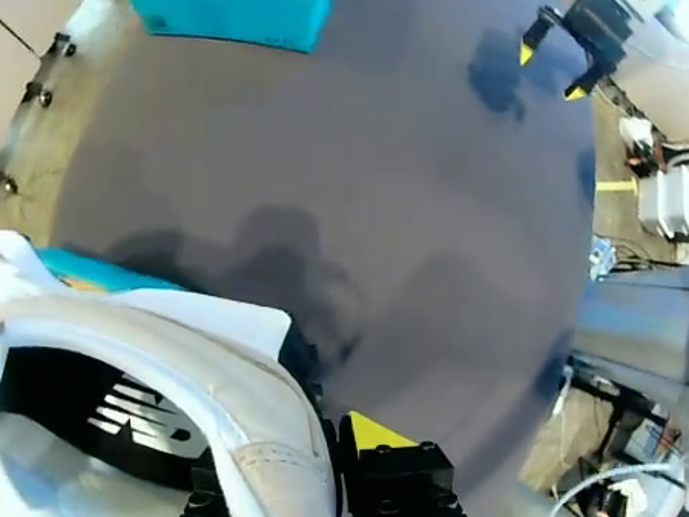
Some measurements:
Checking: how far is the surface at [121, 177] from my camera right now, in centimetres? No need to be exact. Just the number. 39
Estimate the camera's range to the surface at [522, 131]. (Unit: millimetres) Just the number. 521
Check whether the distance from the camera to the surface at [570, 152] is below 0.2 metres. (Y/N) N.
